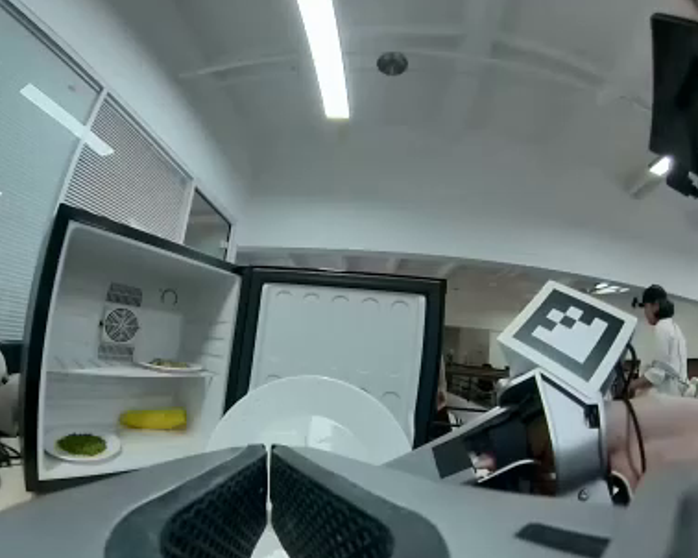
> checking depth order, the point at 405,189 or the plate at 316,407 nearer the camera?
the plate at 316,407
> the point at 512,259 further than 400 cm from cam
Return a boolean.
False
